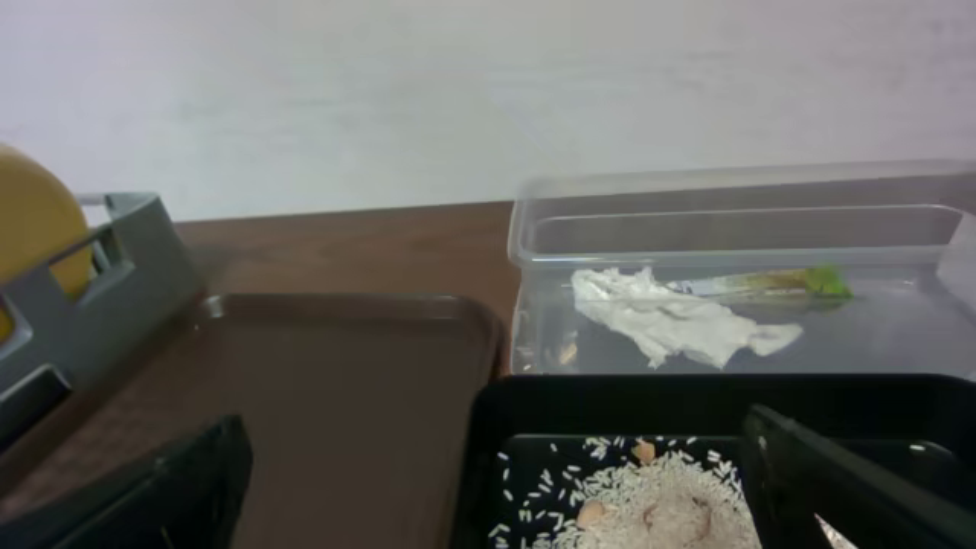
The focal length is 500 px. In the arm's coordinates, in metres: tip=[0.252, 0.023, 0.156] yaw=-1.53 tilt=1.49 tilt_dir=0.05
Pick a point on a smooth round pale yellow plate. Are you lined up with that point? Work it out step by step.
Smooth round pale yellow plate: at (41, 218)
Spot straight below the gripper: below the image
Gap right in the image ≈ -0.318 m
Gap up in the image ≈ 0.250 m
Image right, in the arm's axes = (cos(yaw), sin(yaw)) = (cos(-1.53), sin(-1.53)) = (0.041, -0.999)
Image up, in the arm's axes = (-sin(yaw), cos(yaw)) = (0.999, 0.041)
Move = gap right × image right + gap up × image up = -0.318 × (0.041, -0.999) + 0.250 × (0.999, 0.041) = (0.237, 0.328) m
Target = tip + move = (0.252, 0.023) + (0.237, 0.328) = (0.489, 0.351) m
Length of the move = √(0.237² + 0.328²) = 0.405 m
Lined up (within 0.02 m)? 0.405 ≥ 0.02, so no
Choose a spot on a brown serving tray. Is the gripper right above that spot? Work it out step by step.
Brown serving tray: at (351, 374)
Spot straight below the gripper: below the image
Gap right in the image ≈ -0.119 m
Gap up in the image ≈ 0.214 m
Image right, in the arm's axes = (cos(yaw), sin(yaw)) = (cos(-1.53), sin(-1.53)) = (0.041, -0.999)
Image up, in the arm's axes = (-sin(yaw), cos(yaw)) = (0.999, 0.041)
Move = gap right × image right + gap up × image up = -0.119 × (0.041, -0.999) + 0.214 × (0.999, 0.041) = (0.209, 0.128) m
Target = tip + move = (0.252, 0.023) + (0.209, 0.128) = (0.461, 0.151) m
Length of the move = √(0.209² + 0.128²) = 0.245 m
Lined up (within 0.02 m)? 0.245 ≥ 0.02, so no
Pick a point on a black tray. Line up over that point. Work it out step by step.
Black tray: at (879, 412)
Spot straight below the gripper: below the image
Gap right in the image ≈ 0.199 m
Gap up in the image ≈ 0.133 m
Image right, in the arm's axes = (cos(yaw), sin(yaw)) = (cos(-1.53), sin(-1.53)) = (0.041, -0.999)
Image up, in the arm's axes = (-sin(yaw), cos(yaw)) = (0.999, 0.041)
Move = gap right × image right + gap up × image up = 0.199 × (0.041, -0.999) + 0.133 × (0.999, 0.041) = (0.141, -0.193) m
Target = tip + move = (0.252, 0.023) + (0.141, -0.193) = (0.393, -0.170) m
Length of the move = √(0.141² + (-0.193)²) = 0.239 m
Lined up to begin with (within 0.02 m)? 0.239 ≥ 0.02, so no
